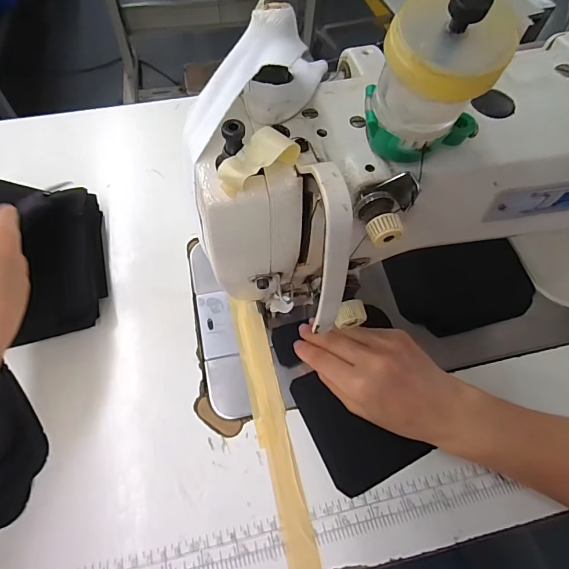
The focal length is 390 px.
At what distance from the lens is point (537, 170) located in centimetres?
19.4

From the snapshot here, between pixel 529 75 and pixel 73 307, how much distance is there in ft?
1.175

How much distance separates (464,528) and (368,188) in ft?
0.887

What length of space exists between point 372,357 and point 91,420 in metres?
0.230

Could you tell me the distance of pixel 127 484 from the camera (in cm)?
30.9

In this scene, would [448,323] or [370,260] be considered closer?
[370,260]

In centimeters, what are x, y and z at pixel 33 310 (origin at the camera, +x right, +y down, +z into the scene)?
(-20.5, 2.0, 31.1)

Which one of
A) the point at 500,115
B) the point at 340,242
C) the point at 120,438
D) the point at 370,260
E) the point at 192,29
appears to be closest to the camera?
the point at 340,242

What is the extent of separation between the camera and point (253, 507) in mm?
307

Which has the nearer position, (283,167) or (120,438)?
(283,167)

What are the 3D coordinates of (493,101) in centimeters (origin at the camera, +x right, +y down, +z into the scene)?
(10.4, -9.2, 19.6)

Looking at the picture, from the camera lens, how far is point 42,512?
295mm

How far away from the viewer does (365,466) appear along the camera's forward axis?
321 millimetres

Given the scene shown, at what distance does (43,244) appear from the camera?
0.319 metres

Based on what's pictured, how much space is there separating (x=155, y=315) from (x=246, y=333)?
0.289ft

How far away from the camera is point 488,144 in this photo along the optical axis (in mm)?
185

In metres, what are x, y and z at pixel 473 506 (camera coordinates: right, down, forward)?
(0.137, 0.161, 0.318)

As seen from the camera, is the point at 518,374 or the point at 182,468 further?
the point at 518,374

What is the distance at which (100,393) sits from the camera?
33.4 cm

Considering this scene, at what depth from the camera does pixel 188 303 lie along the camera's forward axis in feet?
1.218

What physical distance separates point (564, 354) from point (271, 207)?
33.2 centimetres

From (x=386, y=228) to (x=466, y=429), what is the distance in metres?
0.202

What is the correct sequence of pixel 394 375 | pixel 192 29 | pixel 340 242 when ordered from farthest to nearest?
pixel 192 29 > pixel 394 375 > pixel 340 242
